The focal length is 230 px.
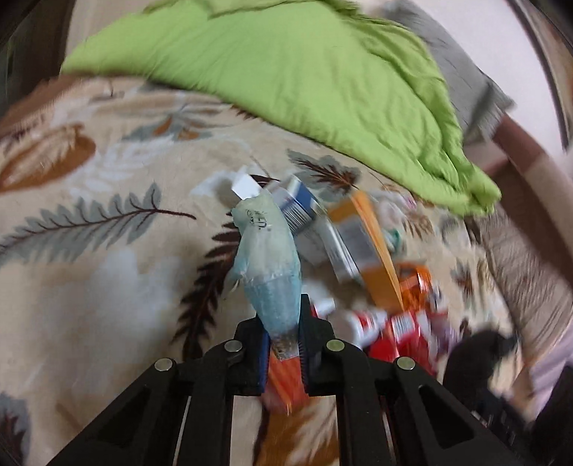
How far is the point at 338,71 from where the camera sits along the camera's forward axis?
407 mm

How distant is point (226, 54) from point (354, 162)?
0.33 metres

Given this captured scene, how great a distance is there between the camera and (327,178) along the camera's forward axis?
1.133 feet

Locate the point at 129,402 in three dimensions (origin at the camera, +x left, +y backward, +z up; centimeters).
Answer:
(4.7, -4.1, -5.0)

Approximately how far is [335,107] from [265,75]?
15.7 centimetres

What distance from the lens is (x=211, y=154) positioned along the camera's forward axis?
0.22m

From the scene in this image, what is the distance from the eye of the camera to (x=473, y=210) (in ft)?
1.88

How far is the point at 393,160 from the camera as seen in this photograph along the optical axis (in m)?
0.46

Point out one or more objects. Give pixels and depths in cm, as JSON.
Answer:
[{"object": "tissue pack", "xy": [269, 270], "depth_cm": 7.6}]

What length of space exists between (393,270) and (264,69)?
1.290ft

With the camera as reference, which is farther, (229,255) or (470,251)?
(470,251)

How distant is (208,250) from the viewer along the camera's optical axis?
0.17 metres

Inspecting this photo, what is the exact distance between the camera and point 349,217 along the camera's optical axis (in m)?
0.17

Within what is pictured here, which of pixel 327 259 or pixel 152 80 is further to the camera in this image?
pixel 152 80

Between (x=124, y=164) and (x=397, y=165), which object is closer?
(x=124, y=164)

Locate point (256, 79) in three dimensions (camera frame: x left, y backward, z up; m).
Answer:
(0.054, -0.343, 0.277)

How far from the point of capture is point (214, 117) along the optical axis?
0.31 meters

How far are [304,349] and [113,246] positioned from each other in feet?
0.51
